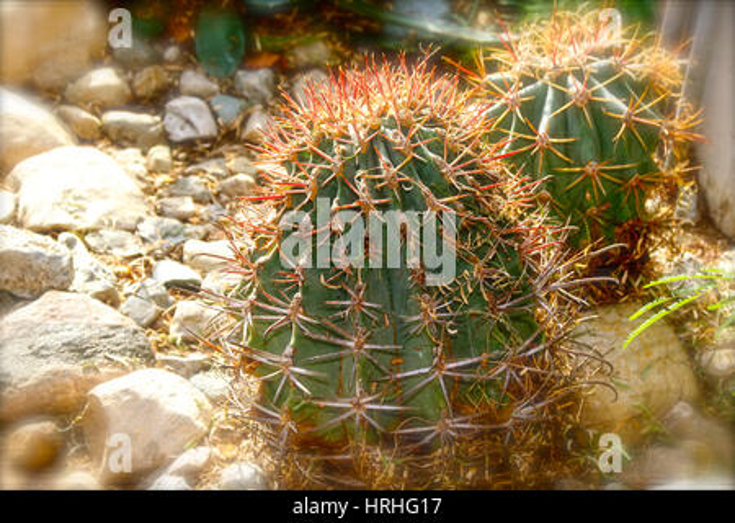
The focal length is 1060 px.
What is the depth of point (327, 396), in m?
0.84
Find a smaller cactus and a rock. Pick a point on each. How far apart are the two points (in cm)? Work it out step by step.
Smaller cactus: pixel (588, 116), depth: about 101.0 cm
Rock: pixel (634, 373), depth: about 102.5 cm
Offset in the image plane: about 25.0 cm
Depth offset = 102.5 - 101.0 = 1.5 cm
Distance = sqrt(offset in the image plane^2 + depth offset^2) = sqrt(25.0^2 + 1.5^2) = 25.0 cm
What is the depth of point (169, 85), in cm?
144.4
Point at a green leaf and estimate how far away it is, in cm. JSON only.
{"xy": [219, 41], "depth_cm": 146.3}
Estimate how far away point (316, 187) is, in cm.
83.9
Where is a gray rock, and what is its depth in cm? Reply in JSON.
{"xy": [75, 192], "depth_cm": 120.6}
